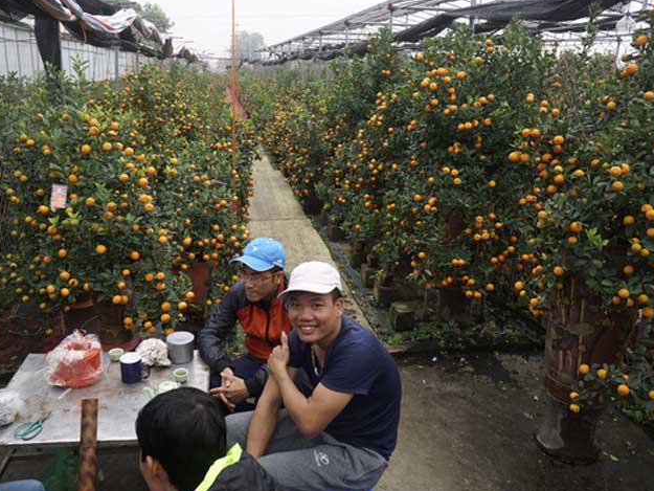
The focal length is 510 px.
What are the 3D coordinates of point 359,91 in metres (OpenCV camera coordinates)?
(0.42, -2.01, 6.70)

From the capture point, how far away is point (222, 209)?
14.3ft

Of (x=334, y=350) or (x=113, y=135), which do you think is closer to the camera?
(x=334, y=350)

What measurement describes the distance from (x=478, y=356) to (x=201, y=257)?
2.60 m

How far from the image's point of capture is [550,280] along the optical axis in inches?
113

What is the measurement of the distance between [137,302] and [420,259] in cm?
237

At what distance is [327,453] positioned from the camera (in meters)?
2.14

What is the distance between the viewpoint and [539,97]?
4.33m

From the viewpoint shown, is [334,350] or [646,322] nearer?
[334,350]

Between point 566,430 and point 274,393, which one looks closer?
point 274,393

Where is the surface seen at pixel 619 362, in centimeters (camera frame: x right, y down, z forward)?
(162, 65, 292)

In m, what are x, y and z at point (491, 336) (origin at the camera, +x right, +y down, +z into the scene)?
(1.48, 0.83, 4.72)

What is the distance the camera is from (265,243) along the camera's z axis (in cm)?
280

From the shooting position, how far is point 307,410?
6.71ft

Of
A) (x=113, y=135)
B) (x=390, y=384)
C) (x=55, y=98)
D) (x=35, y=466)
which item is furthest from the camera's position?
(x=55, y=98)

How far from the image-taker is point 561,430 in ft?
10.7

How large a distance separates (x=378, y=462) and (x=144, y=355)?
1.27 metres

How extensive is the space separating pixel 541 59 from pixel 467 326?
2381mm

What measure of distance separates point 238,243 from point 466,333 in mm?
2248

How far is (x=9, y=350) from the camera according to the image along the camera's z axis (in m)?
4.02

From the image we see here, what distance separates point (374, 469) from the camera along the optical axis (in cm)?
213

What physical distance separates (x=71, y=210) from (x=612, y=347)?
330cm

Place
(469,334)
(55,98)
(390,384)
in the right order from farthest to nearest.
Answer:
(469,334) → (55,98) → (390,384)
